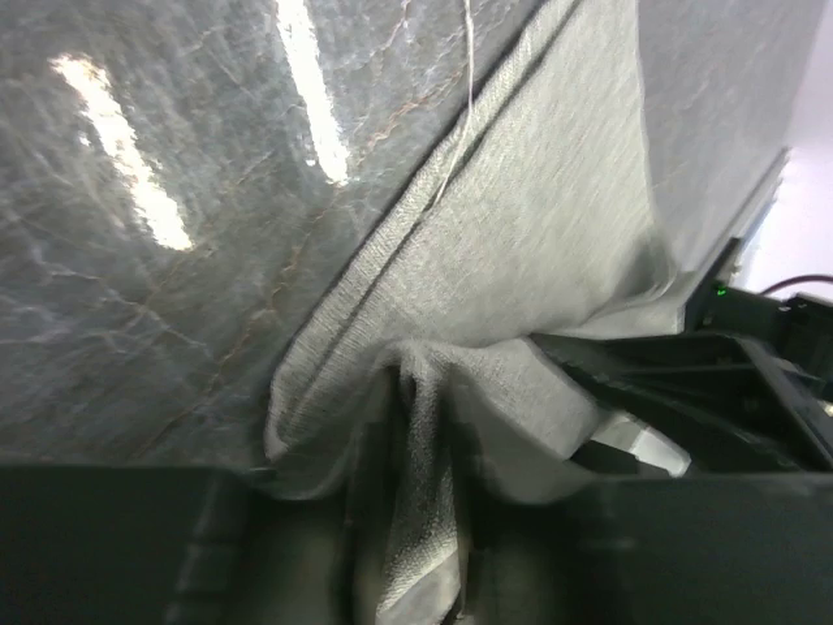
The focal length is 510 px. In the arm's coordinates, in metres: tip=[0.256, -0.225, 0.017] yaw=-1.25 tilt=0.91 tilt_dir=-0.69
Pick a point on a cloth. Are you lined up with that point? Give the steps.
Cloth: pixel (539, 240)
Going straight down, the gripper lands at: (418, 378)
Offset right in the picture ≈ 0.083 m
Offset up in the picture ≈ 0.020 m
Picture right, in the arm's axes = (cos(yaw), sin(yaw)) = (cos(-1.25), sin(-1.25)) = (0.315, -0.949)
Picture up, in the arm's axes = (-sin(yaw), cos(yaw)) = (0.949, 0.315)
Move = offset right × picture right + offset up × picture up = 0.083 × (0.315, -0.949) + 0.020 × (0.949, 0.315) = (0.045, -0.072) m
Goal = tip + move = (0.256, -0.225) + (0.045, -0.072) = (0.301, -0.297) m
Distance to move = √(0.045² + (-0.072)²) = 0.085 m
Lined up (within 0.02 m)? 0.085 ≥ 0.02, so no
